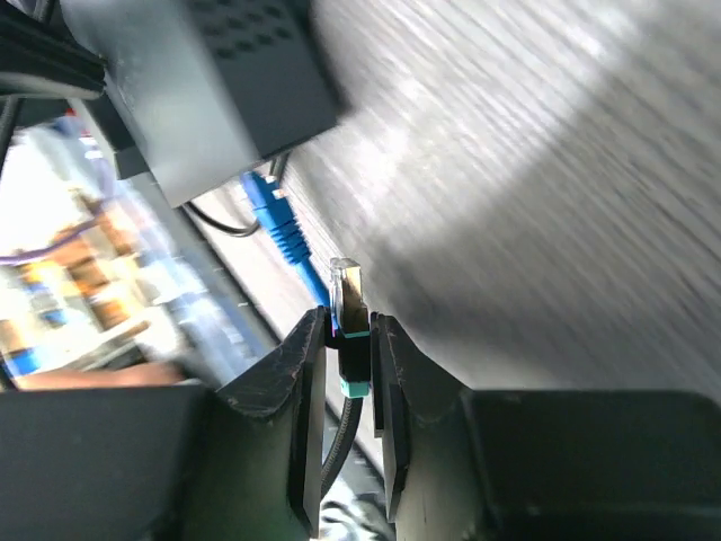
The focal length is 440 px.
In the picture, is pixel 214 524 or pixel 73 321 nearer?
pixel 214 524

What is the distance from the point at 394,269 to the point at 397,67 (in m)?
0.063

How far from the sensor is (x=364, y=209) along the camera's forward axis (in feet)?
0.441

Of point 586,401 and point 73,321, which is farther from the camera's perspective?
point 73,321

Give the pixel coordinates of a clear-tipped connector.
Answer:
(349,295)

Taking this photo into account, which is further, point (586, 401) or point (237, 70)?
point (237, 70)

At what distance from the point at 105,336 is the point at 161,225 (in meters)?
3.308

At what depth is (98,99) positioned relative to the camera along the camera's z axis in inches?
8.57

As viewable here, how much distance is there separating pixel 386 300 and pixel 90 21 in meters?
0.153

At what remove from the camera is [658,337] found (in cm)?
7.8

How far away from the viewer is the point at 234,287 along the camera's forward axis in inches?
14.15

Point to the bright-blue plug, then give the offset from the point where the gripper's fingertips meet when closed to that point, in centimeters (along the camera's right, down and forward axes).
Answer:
(274,220), offset (-2.6, -3.4, -0.5)

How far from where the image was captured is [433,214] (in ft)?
0.360

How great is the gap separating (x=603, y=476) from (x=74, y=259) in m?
3.974

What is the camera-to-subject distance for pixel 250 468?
0.046 m

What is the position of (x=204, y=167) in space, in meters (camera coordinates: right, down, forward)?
(-0.051, -0.033, 0.142)

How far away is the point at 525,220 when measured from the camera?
88mm

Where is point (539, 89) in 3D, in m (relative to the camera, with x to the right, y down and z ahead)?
(0.029, -0.029, 0.072)

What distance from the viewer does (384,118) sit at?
10.5 cm
